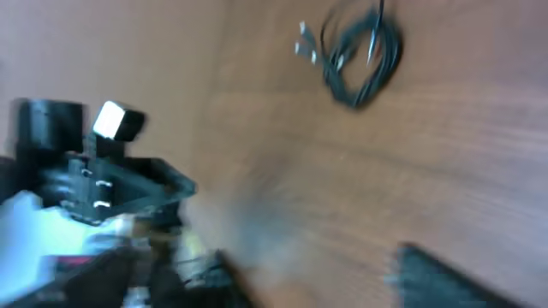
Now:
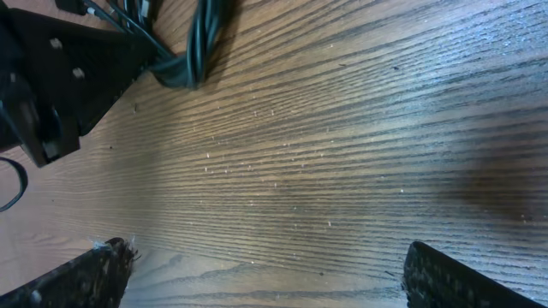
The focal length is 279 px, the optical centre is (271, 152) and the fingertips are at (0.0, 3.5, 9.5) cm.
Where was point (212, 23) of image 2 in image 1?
[374, 87]
